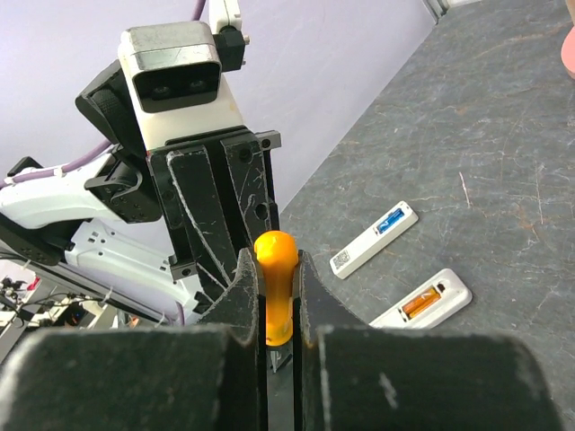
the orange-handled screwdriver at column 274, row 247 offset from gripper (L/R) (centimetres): left: 0.2
